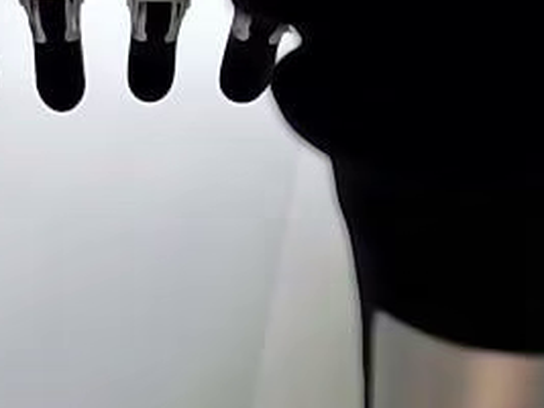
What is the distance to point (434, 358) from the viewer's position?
72mm

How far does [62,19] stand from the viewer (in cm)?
15.0

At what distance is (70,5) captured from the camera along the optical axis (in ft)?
0.48

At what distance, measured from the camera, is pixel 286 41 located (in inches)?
6.26

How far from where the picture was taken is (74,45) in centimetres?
16.7
